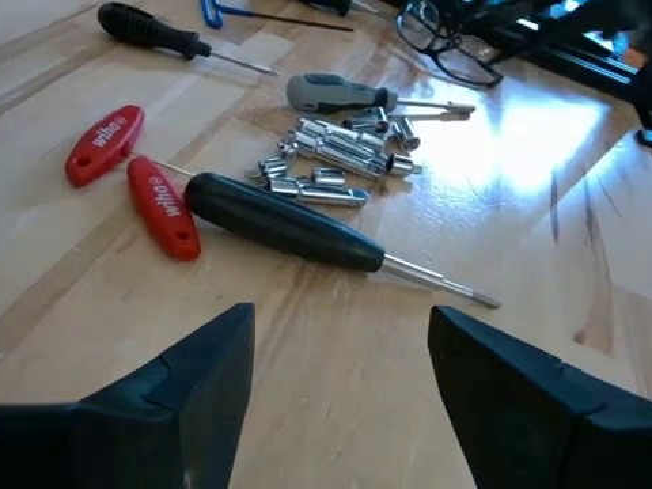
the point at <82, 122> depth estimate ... 28.3 cm
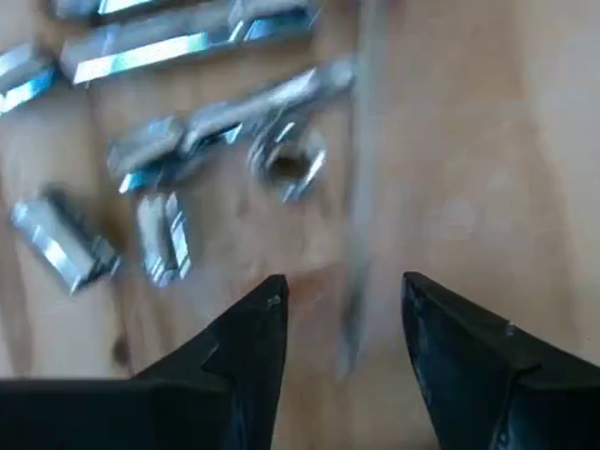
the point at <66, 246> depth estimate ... 10.8 cm
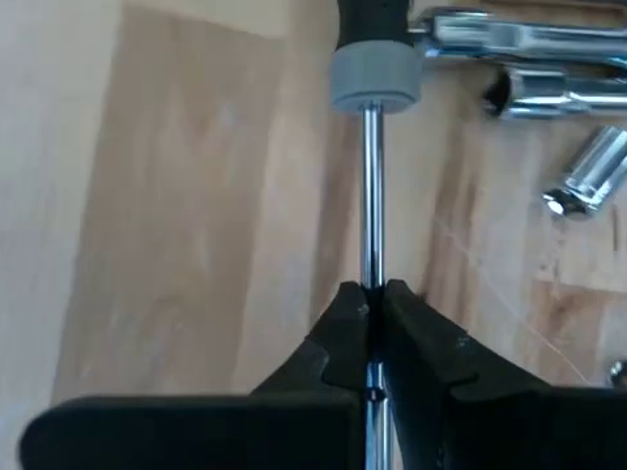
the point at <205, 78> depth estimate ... 11.3 cm
